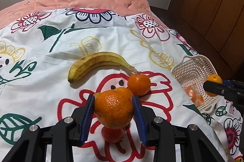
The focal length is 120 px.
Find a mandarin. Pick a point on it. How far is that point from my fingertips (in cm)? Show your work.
Where the fingertips would meet: pixel (112, 99), depth ≈ 13.1 cm
Mandarin: pixel (139, 85), depth ≈ 18.4 cm
Forward = object depth - fingertip depth = 18.4 - 13.1 = 5.3 cm
Right of the fingertips ≈ 4.2 cm
Down from the fingertips ≈ -0.8 cm
Distance = √(forward² + right² + down²) = √(5.3² + 4.2² + (-0.8)²) = 6.8 cm
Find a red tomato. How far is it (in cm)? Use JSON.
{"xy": [113, 134], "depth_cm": 13.6}
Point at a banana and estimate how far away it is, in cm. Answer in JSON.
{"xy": [97, 62], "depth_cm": 22.8}
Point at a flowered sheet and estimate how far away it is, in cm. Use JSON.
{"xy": [22, 95], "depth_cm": 13.6}
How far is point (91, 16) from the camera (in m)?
0.386
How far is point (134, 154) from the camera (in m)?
0.131
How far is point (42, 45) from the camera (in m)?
0.274
